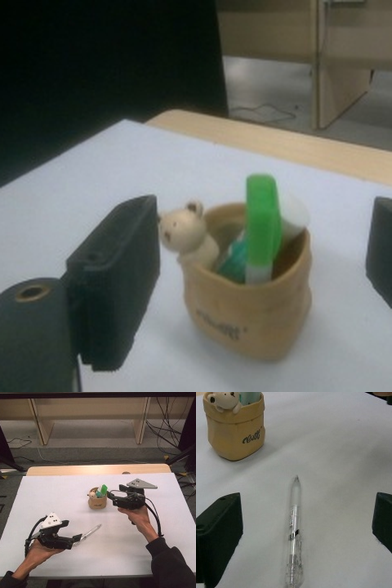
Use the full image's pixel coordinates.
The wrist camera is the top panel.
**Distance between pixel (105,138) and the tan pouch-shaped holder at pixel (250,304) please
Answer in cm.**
41.7 centimeters

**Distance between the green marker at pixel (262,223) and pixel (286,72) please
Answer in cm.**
259.5 centimeters

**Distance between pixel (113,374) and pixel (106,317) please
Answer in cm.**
19.8 centimeters

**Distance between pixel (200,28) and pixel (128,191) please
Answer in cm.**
95.0 centimeters

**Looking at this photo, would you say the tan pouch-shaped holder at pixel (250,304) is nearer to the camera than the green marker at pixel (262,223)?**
No

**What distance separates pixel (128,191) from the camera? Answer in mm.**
414 millimeters

